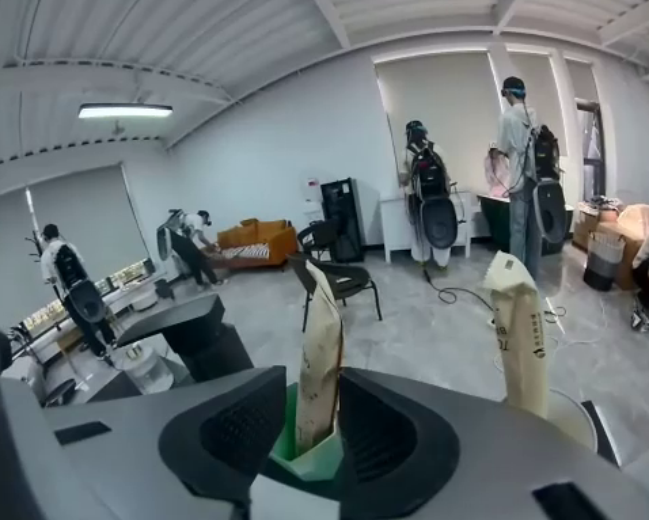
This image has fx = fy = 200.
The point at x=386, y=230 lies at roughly 227 centimetres from the camera.
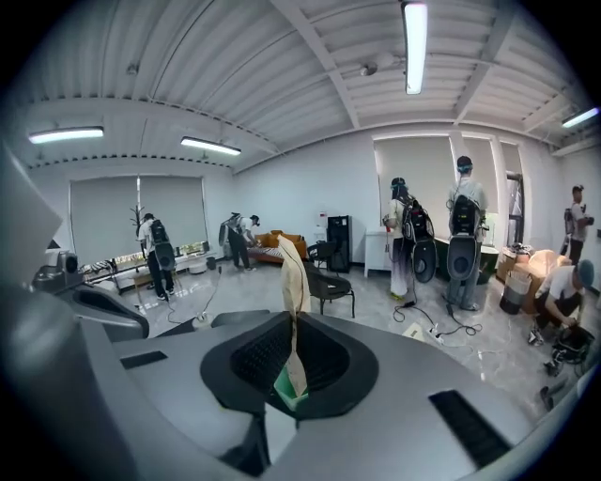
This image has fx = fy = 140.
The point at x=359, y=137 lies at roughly 226 centimetres from the camera.
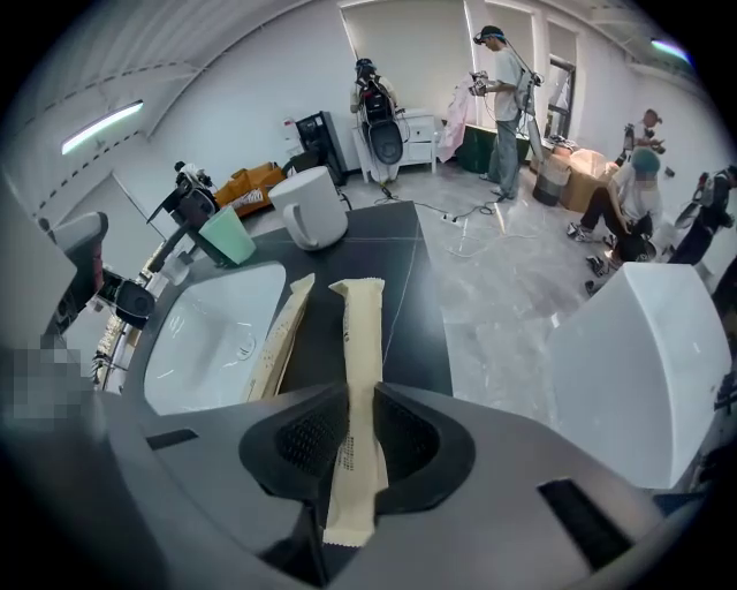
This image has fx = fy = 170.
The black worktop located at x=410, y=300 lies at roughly 16 centimetres from the camera.
